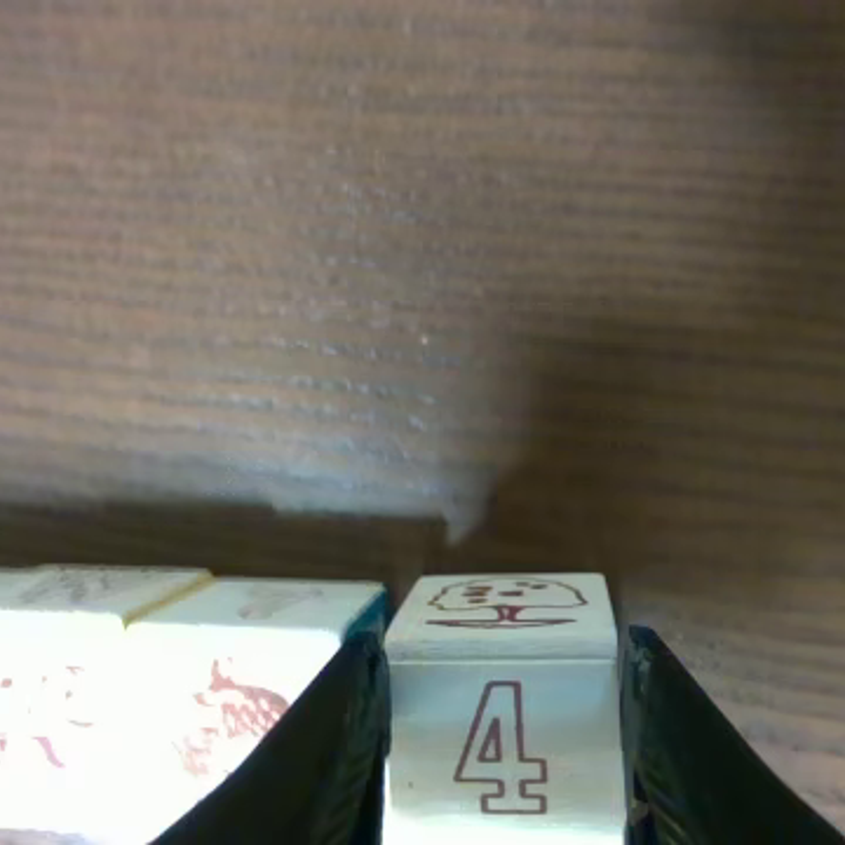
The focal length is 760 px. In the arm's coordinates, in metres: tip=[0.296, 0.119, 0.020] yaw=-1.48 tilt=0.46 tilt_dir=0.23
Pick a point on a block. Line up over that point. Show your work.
Block: pixel (505, 752)
Spot straight below the gripper: (488, 698)
Error right in the picture ≈ 0.003 m
Error up in the picture ≈ -0.004 m
Picture right, in the arm's axes = (cos(yaw), sin(yaw)) = (cos(-1.48), sin(-1.48)) = (0.091, -0.996)
Picture up, in the arm's axes = (-sin(yaw), cos(yaw)) = (0.996, 0.091)
Move = error right · picture right + error up · picture up = 0.003 · (0.091, -0.996) + (-0.004) · (0.996, 0.091) = (-0.004, -0.003) m
Target = tip + move = (0.296, 0.119) + (-0.004, -0.003) = (0.292, 0.116) m
Distance to move = √((-0.004)² + (-0.003)²) = 0.005 m
Lined up already (within 0.02 m)? 0.005 < 0.02, so yes
